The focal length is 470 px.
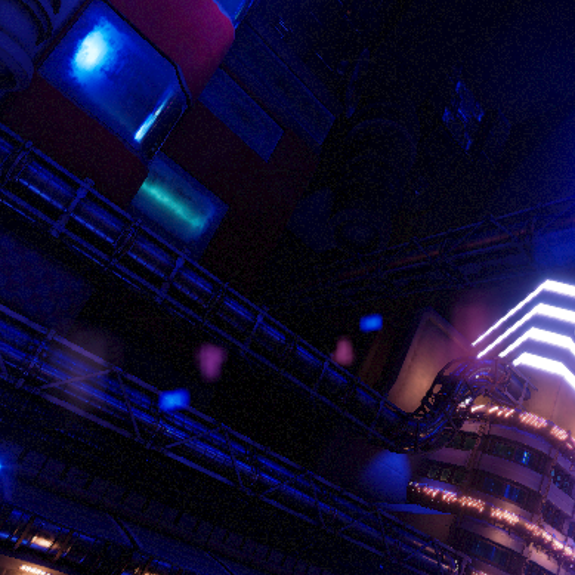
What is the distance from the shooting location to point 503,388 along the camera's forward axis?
35621 millimetres

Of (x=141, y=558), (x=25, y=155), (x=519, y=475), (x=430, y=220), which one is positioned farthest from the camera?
(x=430, y=220)

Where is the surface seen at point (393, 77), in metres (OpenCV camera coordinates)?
(12.38, -23.78, 59.42)

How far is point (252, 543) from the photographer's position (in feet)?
67.8

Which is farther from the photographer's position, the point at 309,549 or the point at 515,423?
the point at 515,423

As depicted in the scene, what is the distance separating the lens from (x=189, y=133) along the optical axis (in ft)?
116

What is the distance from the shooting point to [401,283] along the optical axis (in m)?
29.8

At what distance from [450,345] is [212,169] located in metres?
26.0

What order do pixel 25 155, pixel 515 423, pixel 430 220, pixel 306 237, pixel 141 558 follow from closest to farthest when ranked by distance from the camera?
pixel 141 558
pixel 25 155
pixel 515 423
pixel 306 237
pixel 430 220

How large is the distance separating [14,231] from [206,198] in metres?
16.0

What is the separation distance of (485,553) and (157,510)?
26.2m

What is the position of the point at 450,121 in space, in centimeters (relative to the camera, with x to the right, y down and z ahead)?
(2210, -2181, 6849)

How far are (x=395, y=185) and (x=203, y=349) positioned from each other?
24475 mm

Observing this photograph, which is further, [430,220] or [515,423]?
[430,220]

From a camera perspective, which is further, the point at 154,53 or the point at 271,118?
the point at 271,118

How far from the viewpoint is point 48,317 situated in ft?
68.1

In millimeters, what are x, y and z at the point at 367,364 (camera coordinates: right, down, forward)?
(7459, 7433, 43674)

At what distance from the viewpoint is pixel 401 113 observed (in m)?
51.2

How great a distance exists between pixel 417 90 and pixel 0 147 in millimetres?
52045

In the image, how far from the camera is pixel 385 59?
192 ft

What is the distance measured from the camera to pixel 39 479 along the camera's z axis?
16.5 metres

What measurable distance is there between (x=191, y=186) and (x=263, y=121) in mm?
8727

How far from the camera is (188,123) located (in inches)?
1392
